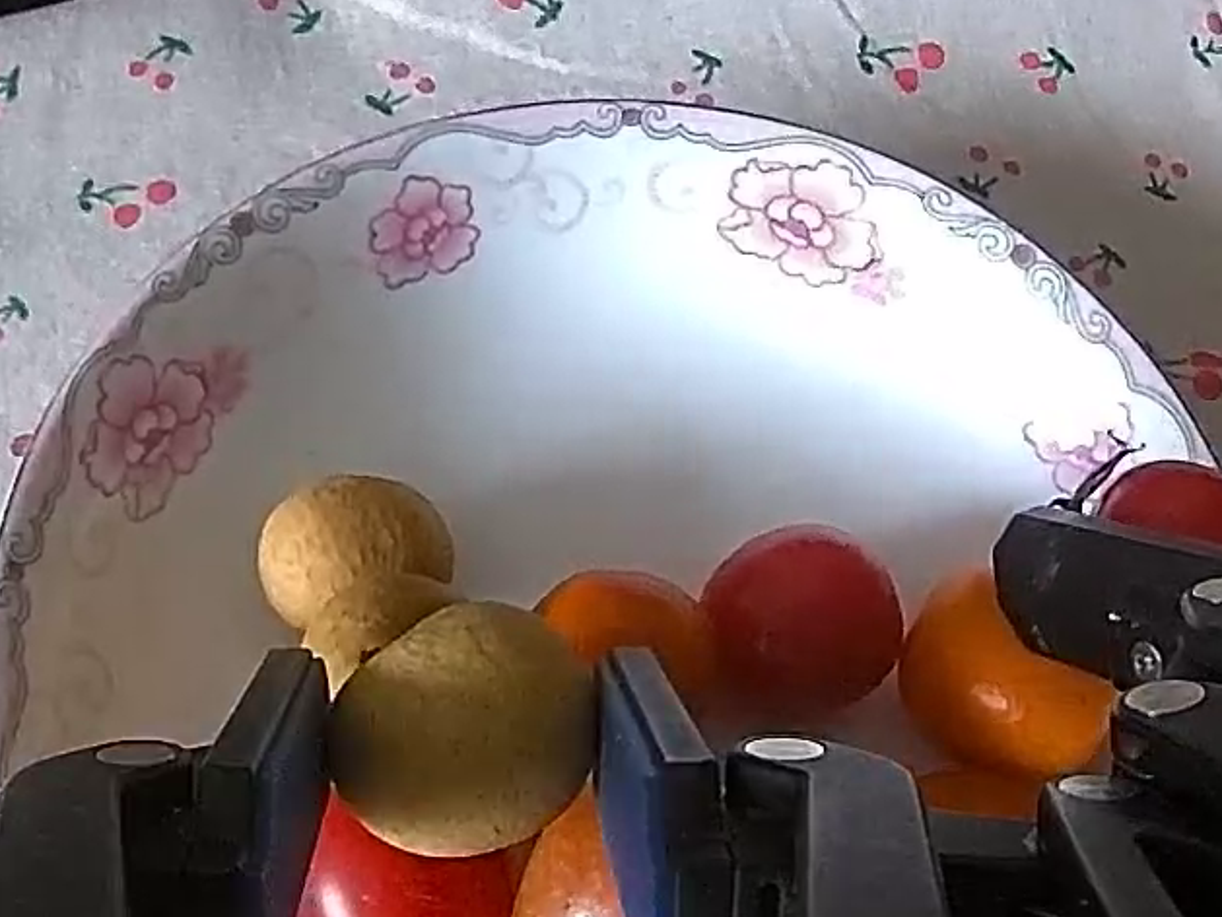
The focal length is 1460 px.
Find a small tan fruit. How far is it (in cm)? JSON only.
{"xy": [461, 739], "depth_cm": 14.2}
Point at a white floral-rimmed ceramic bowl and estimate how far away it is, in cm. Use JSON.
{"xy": [634, 335], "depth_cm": 24.2}
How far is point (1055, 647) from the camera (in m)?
0.163
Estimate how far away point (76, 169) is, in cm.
27.5
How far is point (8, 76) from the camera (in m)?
0.283
